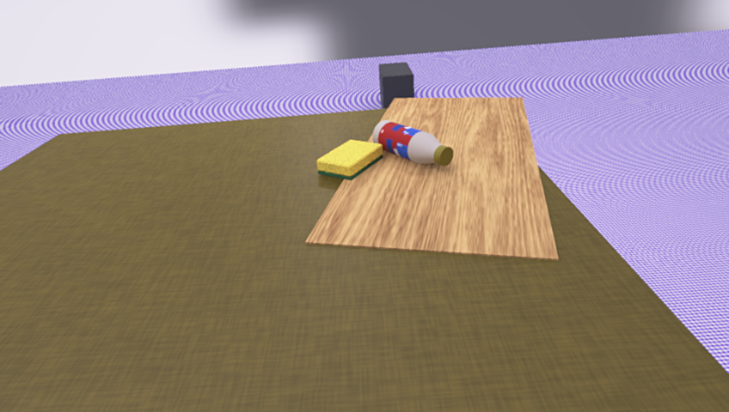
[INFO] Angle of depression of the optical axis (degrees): 28 deg
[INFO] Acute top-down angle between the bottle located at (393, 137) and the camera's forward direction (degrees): 36 deg
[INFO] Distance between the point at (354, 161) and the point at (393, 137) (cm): 8.7 centimeters
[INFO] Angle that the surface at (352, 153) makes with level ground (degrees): 0 deg
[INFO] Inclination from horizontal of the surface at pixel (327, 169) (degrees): 89 deg
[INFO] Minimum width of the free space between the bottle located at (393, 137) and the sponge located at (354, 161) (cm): 0.5 centimeters
